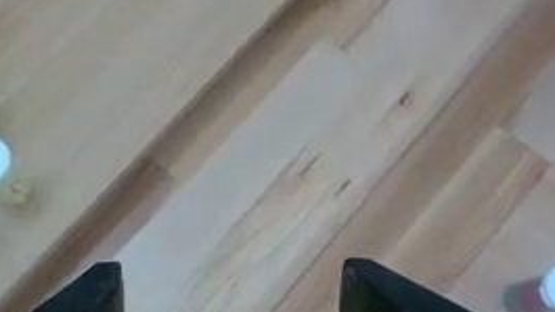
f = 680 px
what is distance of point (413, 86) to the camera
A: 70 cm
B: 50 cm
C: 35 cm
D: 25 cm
B: 50 cm

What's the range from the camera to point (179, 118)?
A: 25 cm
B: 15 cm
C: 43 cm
C: 43 cm

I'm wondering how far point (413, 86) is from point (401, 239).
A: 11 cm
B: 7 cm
A: 11 cm

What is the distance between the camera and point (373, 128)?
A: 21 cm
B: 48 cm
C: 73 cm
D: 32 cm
B: 48 cm

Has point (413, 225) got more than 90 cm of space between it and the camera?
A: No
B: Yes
A: No

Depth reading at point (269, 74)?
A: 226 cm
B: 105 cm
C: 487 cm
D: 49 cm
D: 49 cm

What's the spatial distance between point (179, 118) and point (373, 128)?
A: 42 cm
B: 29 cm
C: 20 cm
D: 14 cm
D: 14 cm

